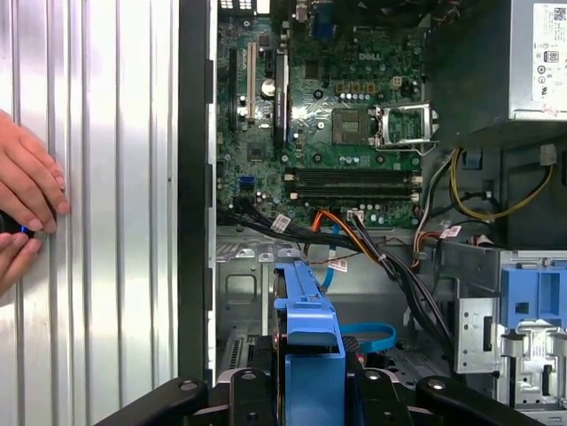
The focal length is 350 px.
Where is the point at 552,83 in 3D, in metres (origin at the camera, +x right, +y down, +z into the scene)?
(0.219, -0.107, 0.281)

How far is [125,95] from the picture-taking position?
42.0 centimetres

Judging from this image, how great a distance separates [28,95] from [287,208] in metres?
0.335

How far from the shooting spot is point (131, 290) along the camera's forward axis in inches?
16.73

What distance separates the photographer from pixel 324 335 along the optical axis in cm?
12.6

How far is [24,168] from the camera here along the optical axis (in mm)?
382

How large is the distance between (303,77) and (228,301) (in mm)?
281

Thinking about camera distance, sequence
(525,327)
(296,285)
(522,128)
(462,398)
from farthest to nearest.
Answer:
(522,128), (525,327), (296,285), (462,398)

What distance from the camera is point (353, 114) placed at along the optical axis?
414 mm

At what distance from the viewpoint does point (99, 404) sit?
16.73 inches

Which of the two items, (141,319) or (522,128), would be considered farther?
(141,319)

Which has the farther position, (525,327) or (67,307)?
(67,307)

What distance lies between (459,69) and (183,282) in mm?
334

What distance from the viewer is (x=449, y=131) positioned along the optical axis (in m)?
0.371

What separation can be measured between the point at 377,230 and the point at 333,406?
12.84 inches

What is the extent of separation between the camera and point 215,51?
260 millimetres

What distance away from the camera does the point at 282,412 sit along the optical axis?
12.7 cm

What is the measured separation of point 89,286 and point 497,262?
43.4 centimetres

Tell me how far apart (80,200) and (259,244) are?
0.226 metres

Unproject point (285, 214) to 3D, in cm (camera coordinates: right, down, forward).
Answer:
(0.5, -0.3, 41.3)

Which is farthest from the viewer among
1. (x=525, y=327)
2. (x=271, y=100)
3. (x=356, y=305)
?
(x=356, y=305)

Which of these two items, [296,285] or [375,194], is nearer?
[296,285]

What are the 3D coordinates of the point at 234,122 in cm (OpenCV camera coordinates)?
(-5.4, -10.8, 40.4)
